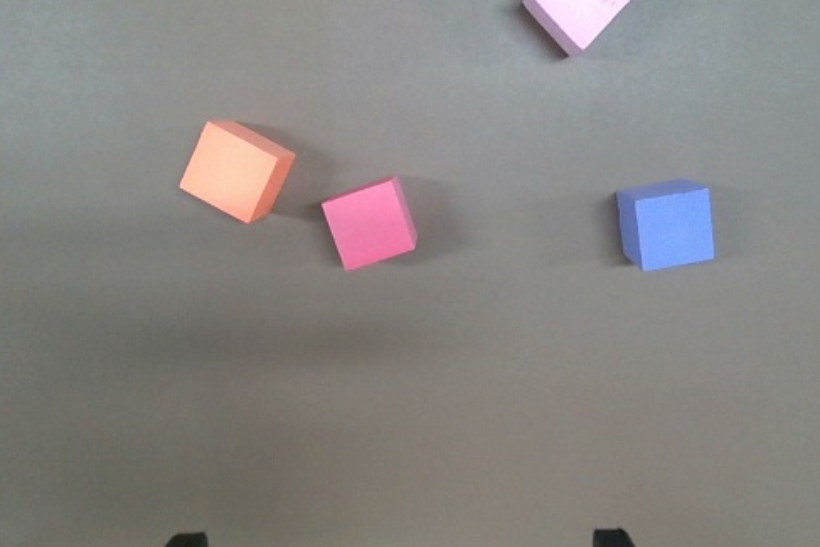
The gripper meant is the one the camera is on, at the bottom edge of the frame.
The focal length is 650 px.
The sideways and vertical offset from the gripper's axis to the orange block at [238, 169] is 15 cm to the left and 12 cm up.
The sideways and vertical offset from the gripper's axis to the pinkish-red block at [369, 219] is 5 cm to the left and 8 cm up.
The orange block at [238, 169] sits 42 cm from the gripper's fingertips.
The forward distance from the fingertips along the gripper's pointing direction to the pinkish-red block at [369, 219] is 37 cm.
